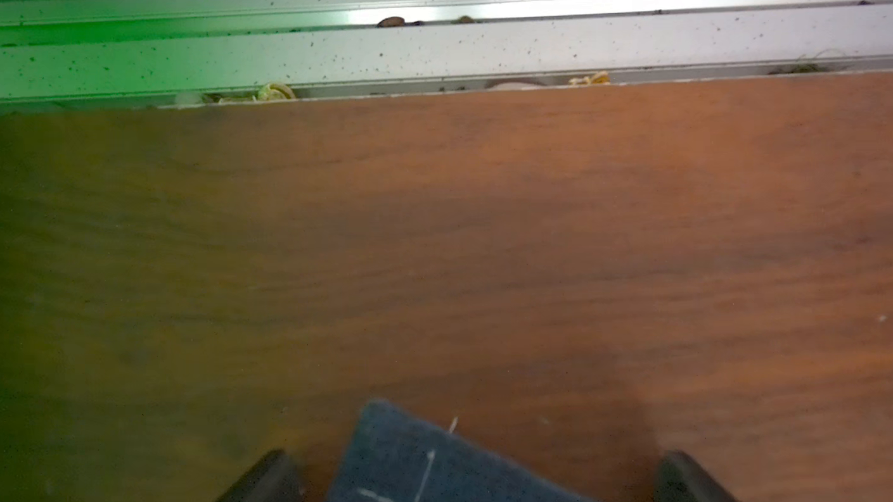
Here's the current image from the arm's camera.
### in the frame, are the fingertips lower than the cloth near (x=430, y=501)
No.

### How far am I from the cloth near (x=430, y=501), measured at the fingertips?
Measured from the fingertips, the cloth near (x=430, y=501) is 14 mm away.

